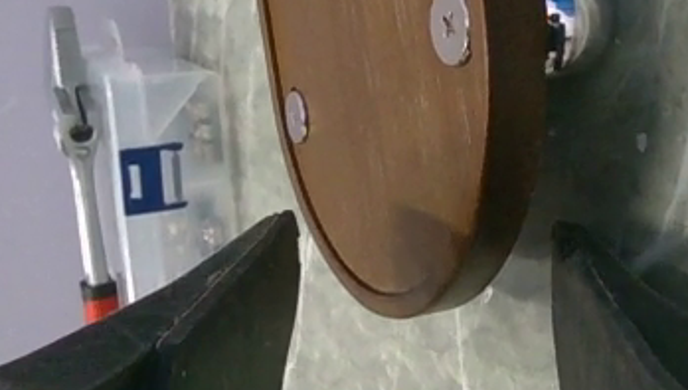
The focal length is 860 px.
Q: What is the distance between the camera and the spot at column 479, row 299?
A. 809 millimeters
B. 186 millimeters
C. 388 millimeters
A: B.
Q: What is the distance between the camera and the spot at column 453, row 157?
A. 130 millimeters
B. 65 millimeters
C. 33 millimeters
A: A.
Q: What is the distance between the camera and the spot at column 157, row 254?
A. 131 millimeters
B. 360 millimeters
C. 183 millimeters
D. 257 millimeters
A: B.
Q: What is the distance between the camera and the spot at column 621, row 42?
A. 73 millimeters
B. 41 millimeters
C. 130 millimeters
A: C.
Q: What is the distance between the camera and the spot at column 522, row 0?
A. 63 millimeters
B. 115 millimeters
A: B.
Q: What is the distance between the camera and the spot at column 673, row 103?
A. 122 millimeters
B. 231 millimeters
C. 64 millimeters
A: A.
